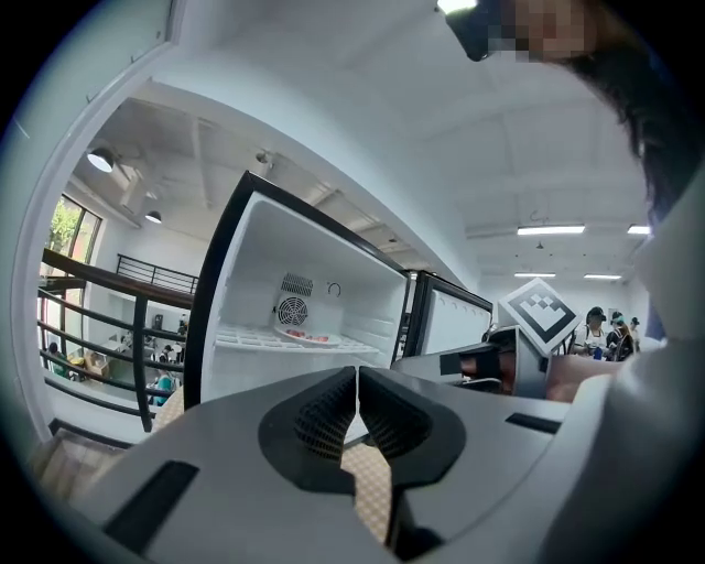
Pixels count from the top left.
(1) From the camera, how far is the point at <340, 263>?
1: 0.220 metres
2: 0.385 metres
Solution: 2
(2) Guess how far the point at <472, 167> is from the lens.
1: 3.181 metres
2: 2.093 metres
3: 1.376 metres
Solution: 2
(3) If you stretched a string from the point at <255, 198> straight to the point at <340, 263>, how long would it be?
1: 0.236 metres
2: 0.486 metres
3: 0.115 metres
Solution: 1
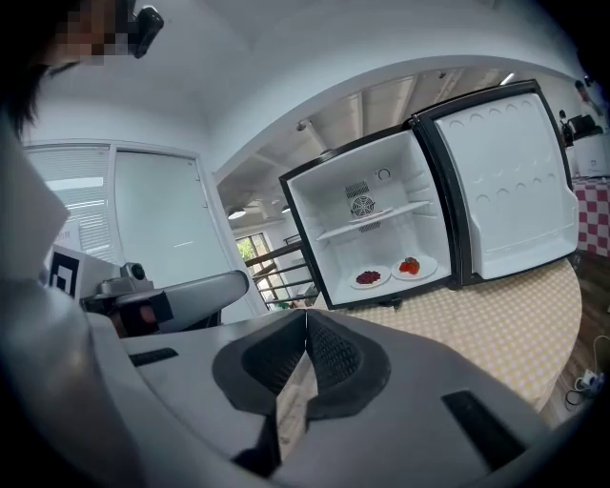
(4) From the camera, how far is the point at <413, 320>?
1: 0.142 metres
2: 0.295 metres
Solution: 2
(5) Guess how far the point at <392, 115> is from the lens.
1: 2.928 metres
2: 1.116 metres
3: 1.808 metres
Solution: 1
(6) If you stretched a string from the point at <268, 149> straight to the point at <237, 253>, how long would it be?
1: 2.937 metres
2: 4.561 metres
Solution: 1
